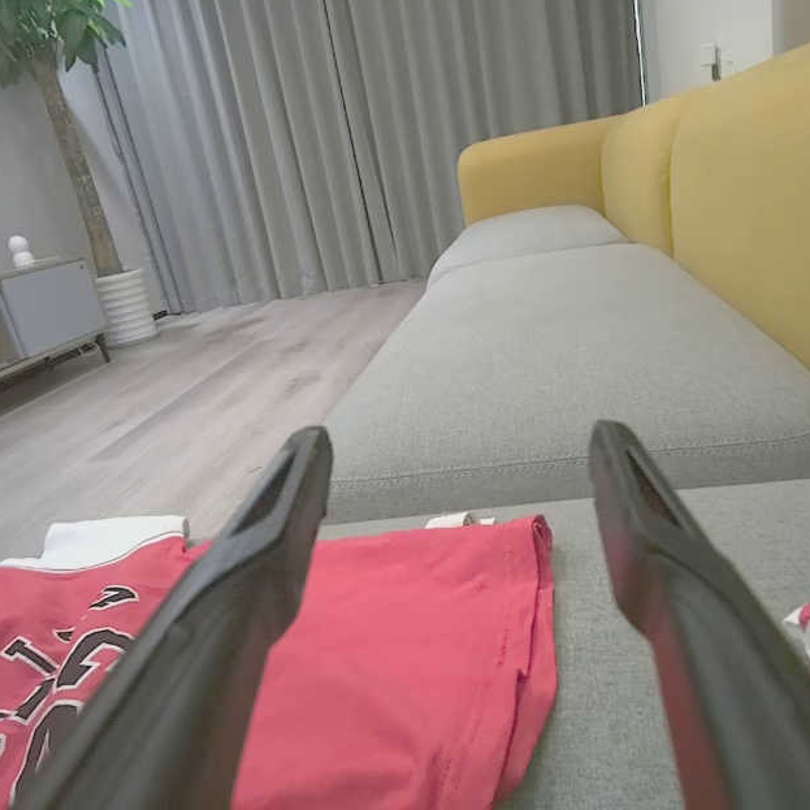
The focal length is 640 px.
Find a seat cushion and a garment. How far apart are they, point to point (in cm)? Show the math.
Seat cushion: at (546, 343), depth ≈ 78.0 cm
Garment: at (407, 684), depth ≈ 25.6 cm
Difference in the image plane ≈ 22.2 cm
Depth difference = 78.0 - 25.6 = 52.4 cm
Straight-line distance = sqrt(difference in the image plane^2 + depth difference^2) = sqrt(22.2^2 + 52.4^2) = 56.9 cm
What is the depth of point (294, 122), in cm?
354.3
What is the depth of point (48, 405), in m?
2.397
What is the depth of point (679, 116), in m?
1.449
